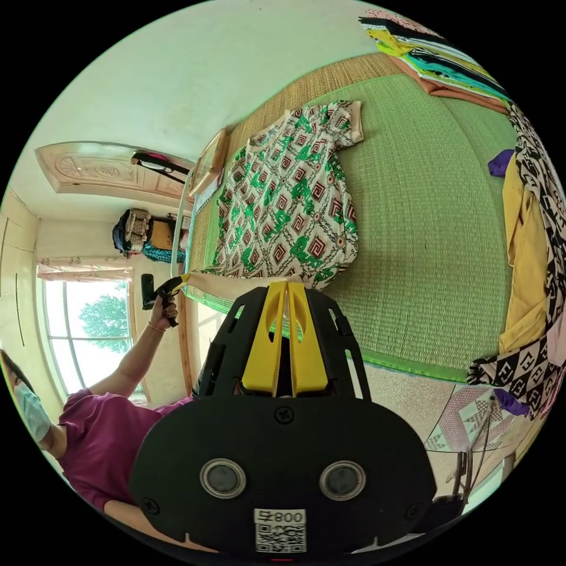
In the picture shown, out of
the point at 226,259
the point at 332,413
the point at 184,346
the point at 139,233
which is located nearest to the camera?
the point at 332,413

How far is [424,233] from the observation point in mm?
195

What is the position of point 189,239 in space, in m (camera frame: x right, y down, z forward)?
(-0.619, -0.327, 0.987)

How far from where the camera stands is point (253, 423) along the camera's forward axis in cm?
4.2

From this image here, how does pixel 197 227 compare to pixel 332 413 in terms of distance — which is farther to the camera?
pixel 197 227

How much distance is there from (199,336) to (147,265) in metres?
1.584

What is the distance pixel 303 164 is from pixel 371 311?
15.47 inches

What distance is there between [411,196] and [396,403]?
0.876 m

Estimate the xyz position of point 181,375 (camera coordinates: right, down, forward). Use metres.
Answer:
(-2.214, 1.913, 2.993)

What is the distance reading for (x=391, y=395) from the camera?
0.607 m

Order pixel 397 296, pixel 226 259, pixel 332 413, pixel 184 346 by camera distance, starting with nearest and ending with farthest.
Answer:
pixel 332 413
pixel 397 296
pixel 226 259
pixel 184 346

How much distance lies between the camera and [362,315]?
0.863ft

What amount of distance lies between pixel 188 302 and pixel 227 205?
9.156 ft

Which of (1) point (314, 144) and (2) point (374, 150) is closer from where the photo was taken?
(2) point (374, 150)

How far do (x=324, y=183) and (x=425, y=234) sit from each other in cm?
23.8

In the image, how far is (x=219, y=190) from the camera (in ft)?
2.324

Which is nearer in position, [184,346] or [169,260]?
[169,260]

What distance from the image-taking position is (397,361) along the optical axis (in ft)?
0.701

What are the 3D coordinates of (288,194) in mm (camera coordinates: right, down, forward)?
(16, -247, 402)

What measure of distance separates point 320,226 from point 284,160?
0.891ft

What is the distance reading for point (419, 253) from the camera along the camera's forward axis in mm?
202

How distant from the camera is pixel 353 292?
0.278m

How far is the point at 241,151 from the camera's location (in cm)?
55.7
